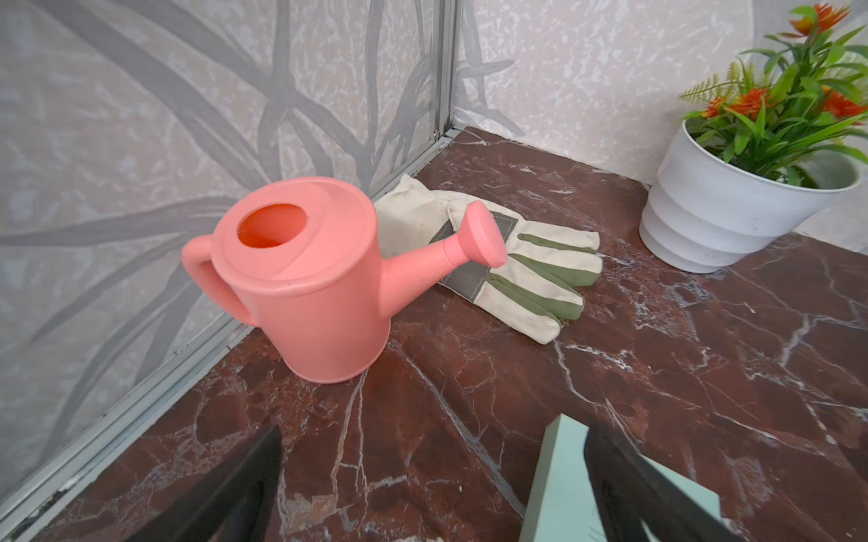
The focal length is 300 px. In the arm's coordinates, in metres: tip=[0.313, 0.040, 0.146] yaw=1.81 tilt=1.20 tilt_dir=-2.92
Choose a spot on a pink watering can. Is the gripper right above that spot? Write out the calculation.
Pink watering can: at (290, 266)
Spot straight below the gripper: (423, 505)
Gap right in the image ≈ -0.075 m
Gap up in the image ≈ 0.085 m
Image right, in the arm's axes = (cos(yaw), sin(yaw)) = (cos(1.81), sin(1.81)) = (-0.237, 0.972)
Image up, in the arm's axes = (-sin(yaw), cos(yaw)) = (-0.972, -0.237)
Move = gap right × image right + gap up × image up = -0.075 × (-0.237, 0.972) + 0.085 × (-0.972, -0.237) = (-0.065, -0.093) m
New position = tip + move = (0.313, 0.040) + (-0.065, -0.093) = (0.248, -0.053) m
Distance to move = √((-0.065)² + (-0.093)²) = 0.113 m
Lined up (within 0.02 m)? 0.113 ≥ 0.02, so no
